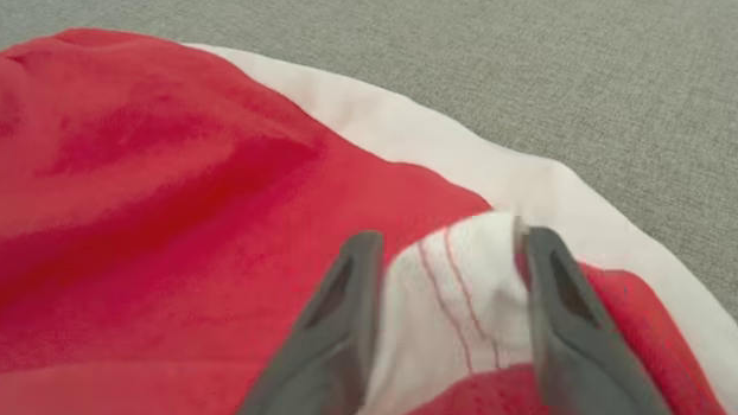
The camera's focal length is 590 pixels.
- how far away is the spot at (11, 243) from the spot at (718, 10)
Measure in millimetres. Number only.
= 286
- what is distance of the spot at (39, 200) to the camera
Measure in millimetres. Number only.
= 182
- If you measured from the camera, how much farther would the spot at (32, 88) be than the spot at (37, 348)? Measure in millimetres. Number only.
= 27
